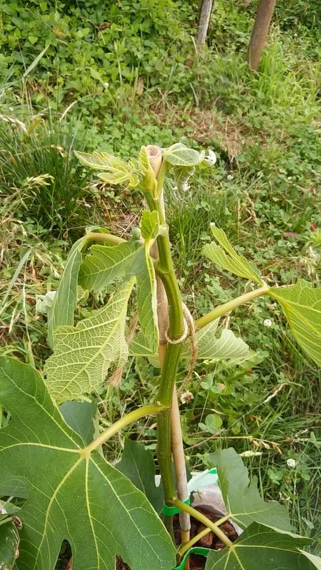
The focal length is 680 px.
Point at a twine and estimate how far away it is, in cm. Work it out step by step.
Pixel: (192, 346)
Opposite edges: (183, 303), (184, 388)
Size in the image = sqrt((184 - 183)^2 + (388 - 303)^2) = 85 px
Actual size: about 9.3 cm
Depth = focal length * actual size / size in the image = 680 * 9.3 / 85 = 74.4 cm
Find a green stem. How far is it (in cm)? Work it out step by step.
Pixel: (171, 349)
Opposite edges: (165, 163), (168, 528)
Size in the image = sqrt((168 - 165)^2 + (528 - 163)^2) = 365 px
Actual size: about 39.4 cm
Depth = focal length * actual size / size in the image = 680 * 39.4 / 365 = 73.4 cm
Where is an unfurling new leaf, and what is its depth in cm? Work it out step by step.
Pixel: (126, 269)
Opposite edges: (109, 246), (157, 348)
Size in the image = sqrt((157 - 109)^2 + (348 - 246)^2) = 113 px
Actual size: about 11.3 cm
Depth = focal length * actual size / size in the image = 680 * 11.3 / 113 = 68.0 cm
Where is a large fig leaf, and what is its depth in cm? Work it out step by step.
Pixel: (89, 349)
Opposite edges: (54, 397), (133, 278)
Size in the image = sqrt((133 - 54)^2 + (397 - 278)^2) = 143 px
Actual size: about 13.7 cm
Depth = focal length * actual size / size in the image = 680 * 13.7 / 143 = 65.1 cm
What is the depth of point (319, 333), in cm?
73.9
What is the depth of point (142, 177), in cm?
66.6
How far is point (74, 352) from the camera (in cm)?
65.2
